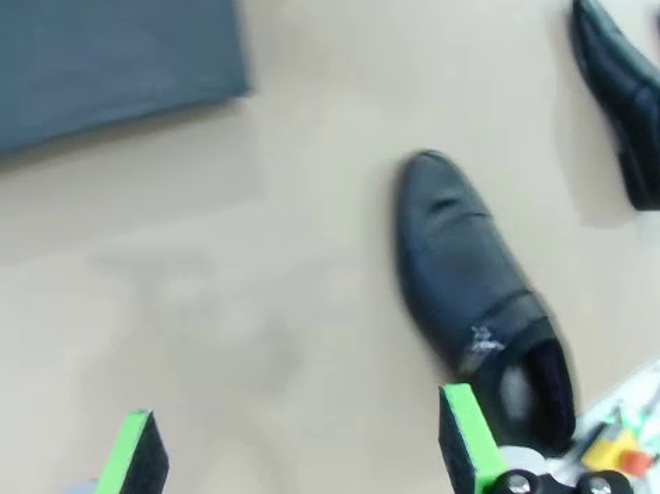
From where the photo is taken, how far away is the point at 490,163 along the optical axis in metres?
0.463

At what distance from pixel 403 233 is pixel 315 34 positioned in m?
0.189

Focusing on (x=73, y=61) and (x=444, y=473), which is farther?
(x=444, y=473)

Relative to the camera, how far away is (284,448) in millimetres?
379

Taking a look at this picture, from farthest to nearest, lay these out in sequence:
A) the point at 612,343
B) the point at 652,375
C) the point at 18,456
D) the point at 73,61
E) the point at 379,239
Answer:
the point at 652,375 → the point at 612,343 → the point at 379,239 → the point at 18,456 → the point at 73,61

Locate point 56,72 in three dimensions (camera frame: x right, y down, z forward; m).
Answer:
(-0.175, -0.116, 0.284)

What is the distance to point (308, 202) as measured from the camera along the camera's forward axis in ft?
1.322

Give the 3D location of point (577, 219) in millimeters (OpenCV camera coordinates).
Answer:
(261, -30, 494)

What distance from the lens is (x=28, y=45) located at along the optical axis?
27.5 centimetres

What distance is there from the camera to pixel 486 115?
18.40 inches

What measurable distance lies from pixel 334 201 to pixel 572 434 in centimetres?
27.4

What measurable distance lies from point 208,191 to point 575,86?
0.419 metres

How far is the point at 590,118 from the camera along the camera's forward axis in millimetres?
517

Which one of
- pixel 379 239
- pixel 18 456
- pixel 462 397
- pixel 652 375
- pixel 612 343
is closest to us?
pixel 462 397

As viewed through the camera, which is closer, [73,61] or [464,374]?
[73,61]

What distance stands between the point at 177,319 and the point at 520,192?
33.4 cm

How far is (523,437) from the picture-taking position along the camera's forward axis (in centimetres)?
36.9

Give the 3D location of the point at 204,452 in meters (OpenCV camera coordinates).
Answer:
(-0.094, 0.157, 0.359)

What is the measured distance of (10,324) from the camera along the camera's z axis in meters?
0.321

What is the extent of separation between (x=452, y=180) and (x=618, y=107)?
0.258m

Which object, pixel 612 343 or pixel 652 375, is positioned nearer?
pixel 612 343

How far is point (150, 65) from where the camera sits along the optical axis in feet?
1.005

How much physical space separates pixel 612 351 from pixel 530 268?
6.20 inches
